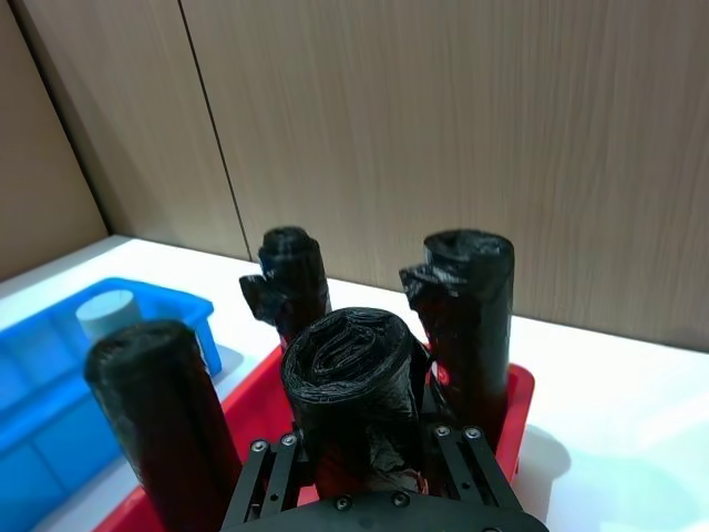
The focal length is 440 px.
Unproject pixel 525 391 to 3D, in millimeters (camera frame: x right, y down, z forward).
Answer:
(101, 73, 253)

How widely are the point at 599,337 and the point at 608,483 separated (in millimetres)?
157

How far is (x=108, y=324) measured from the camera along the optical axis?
0.381m

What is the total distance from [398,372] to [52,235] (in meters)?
0.834

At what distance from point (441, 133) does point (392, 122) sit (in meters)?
0.050

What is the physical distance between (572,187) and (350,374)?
30.8cm

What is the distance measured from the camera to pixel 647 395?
1.064 feet

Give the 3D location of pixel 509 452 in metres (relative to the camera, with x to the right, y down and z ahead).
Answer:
(0.079, 0.094, 0.220)

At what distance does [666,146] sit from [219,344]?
430 mm

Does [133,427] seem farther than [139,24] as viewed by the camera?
No

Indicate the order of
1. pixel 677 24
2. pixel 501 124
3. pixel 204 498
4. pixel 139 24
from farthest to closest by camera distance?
1. pixel 139 24
2. pixel 501 124
3. pixel 677 24
4. pixel 204 498

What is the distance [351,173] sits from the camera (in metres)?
0.466

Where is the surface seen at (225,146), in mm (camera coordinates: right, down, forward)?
(-162, -153, 555)

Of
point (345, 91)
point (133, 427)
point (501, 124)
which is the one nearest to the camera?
point (133, 427)

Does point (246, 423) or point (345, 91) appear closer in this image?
point (246, 423)

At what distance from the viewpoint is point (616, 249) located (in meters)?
0.357

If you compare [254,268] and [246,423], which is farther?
[254,268]

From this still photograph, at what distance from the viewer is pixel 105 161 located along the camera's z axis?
0.731 m

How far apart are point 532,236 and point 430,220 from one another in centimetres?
9.9

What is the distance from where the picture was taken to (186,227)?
2.265 feet

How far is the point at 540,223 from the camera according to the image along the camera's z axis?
38.1 cm

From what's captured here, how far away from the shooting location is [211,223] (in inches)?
25.50

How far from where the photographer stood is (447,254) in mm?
214
